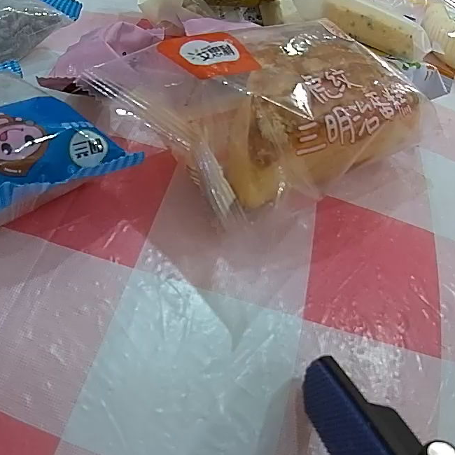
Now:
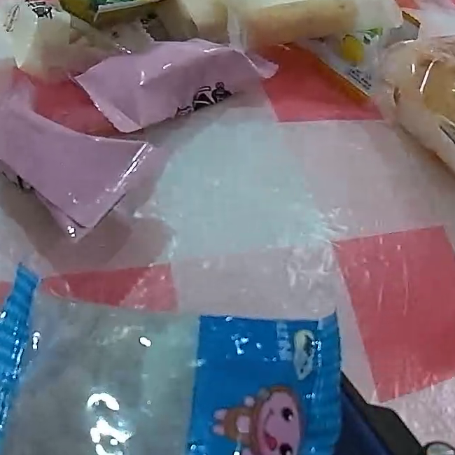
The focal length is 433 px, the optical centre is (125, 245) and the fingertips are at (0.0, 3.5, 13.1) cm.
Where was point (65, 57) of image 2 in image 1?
[176, 16]
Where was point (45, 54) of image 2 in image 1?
[162, 9]
